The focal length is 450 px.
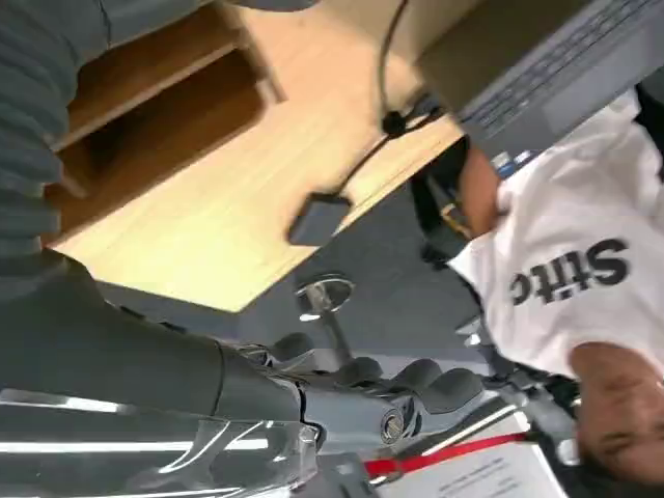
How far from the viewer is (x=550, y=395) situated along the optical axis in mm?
1606

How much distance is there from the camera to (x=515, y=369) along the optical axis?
170.3 cm

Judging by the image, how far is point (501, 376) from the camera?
5.616 ft

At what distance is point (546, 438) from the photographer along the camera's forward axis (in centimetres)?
160.0

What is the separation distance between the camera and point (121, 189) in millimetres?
230
